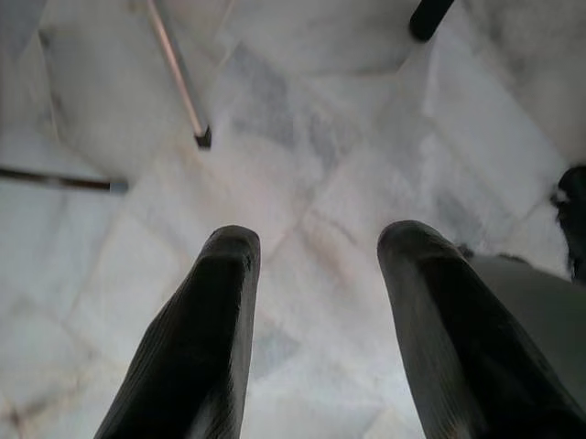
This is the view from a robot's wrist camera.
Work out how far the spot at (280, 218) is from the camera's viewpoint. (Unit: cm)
The distance from the camera to the spot at (280, 218) is 64.1cm.

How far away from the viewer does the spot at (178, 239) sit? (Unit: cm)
Seen from the camera, the spot at (178, 239) lies at a depth of 66.7cm.

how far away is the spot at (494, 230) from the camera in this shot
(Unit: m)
The camera sees the spot at (494, 230) at a depth of 0.600m.

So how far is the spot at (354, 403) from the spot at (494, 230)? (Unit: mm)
Between the spot at (354, 403) and the spot at (494, 230), the distance is 379mm.

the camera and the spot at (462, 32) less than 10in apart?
nope

